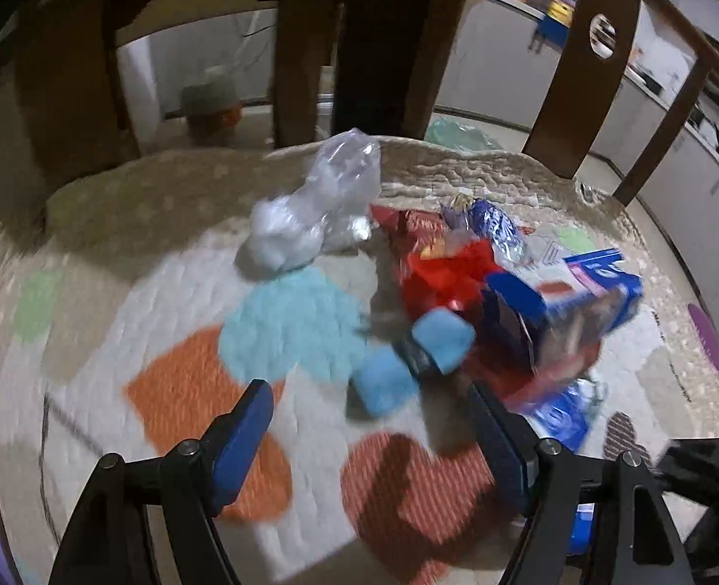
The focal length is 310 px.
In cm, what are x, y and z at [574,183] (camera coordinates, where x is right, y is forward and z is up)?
(27.2, 30.2, 14.2)

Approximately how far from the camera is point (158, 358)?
156mm

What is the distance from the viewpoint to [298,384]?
15.7 centimetres

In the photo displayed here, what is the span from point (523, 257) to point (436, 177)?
103 millimetres

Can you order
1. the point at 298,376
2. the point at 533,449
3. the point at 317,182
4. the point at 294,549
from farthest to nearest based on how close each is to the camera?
the point at 317,182 → the point at 298,376 → the point at 294,549 → the point at 533,449

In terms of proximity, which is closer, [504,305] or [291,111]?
[504,305]

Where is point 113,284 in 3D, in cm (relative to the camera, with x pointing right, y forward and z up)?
(-19.2, 18.3, 0.8)

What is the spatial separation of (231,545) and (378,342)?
0.467 ft

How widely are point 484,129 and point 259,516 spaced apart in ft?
5.846

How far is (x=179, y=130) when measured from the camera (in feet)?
3.459

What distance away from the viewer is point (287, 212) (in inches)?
7.19

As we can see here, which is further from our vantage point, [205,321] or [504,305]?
[205,321]

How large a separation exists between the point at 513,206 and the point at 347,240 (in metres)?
0.192

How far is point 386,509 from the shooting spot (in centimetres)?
12.3

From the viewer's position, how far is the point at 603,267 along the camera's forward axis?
0.135 metres

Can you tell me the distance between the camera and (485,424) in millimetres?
91

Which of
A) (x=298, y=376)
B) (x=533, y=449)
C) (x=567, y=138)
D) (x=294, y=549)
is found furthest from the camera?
(x=567, y=138)

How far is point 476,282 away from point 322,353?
0.303 feet

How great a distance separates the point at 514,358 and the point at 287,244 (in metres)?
0.144

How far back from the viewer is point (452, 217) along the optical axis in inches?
9.03

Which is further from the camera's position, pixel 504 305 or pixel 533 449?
pixel 504 305

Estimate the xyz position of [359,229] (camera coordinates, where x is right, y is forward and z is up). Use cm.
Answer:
(0.0, 20.9, 4.3)

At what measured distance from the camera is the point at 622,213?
0.314 metres
